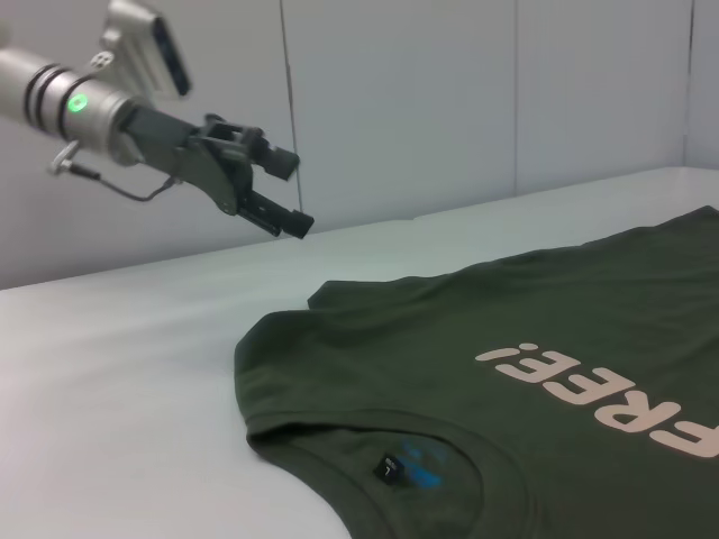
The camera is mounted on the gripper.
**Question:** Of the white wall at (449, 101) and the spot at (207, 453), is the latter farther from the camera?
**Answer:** No.

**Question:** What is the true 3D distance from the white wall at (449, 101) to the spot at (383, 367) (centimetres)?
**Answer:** Just about 65.2 centimetres.

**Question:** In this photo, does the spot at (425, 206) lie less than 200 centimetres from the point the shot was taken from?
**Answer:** Yes.

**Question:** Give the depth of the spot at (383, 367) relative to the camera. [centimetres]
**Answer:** 47.9 centimetres.

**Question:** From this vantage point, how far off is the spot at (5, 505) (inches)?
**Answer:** That's 14.3 inches.

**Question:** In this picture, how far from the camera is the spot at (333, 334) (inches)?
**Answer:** I'd estimate 21.1 inches.

